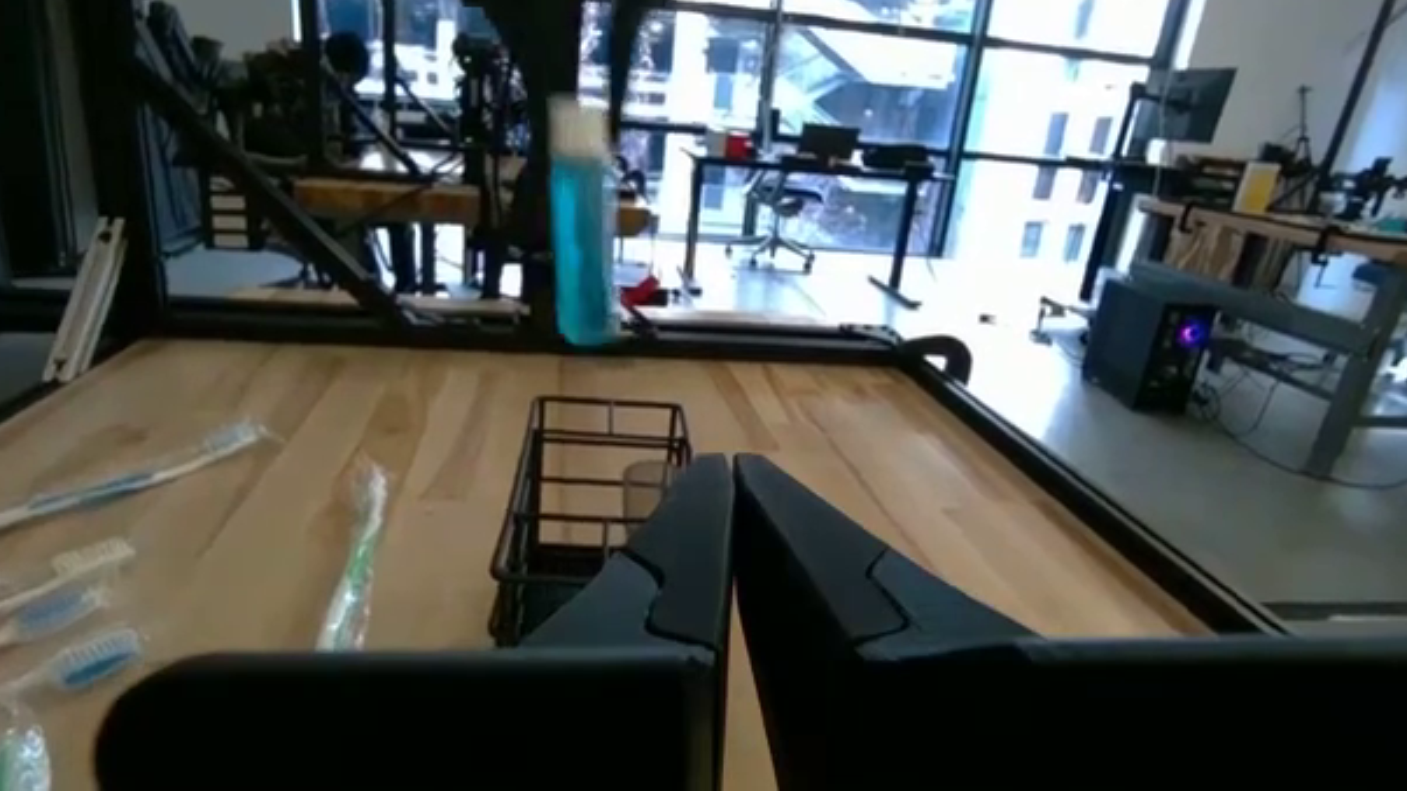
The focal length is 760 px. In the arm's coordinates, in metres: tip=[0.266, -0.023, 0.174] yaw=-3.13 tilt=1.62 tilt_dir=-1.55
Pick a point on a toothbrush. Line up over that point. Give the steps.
Toothbrush: at (99, 659)
Going straight down, the gripper lands: below the picture
Offset right in the picture ≈ -0.241 m
Offset up in the picture ≈ 0.161 m
Picture right, in the arm's axes = (cos(yaw), sin(yaw)) = (cos(-3.13), sin(-3.13)) = (-1.000, -0.012)
Picture up, in the arm's axes = (-sin(yaw), cos(yaw)) = (0.012, -1.000)
Move = offset right × picture right + offset up × picture up = -0.241 × (-1.000, -0.012) + 0.161 × (0.012, -1.000) = (0.243, -0.158) m
New position = tip + move = (0.266, -0.023) + (0.243, -0.158) = (0.509, -0.181) m
Length of the move = √(0.243² + (-0.158)²) = 0.290 m
Lined up before the move (within 0.02 m)? 0.290 ≥ 0.02, so no
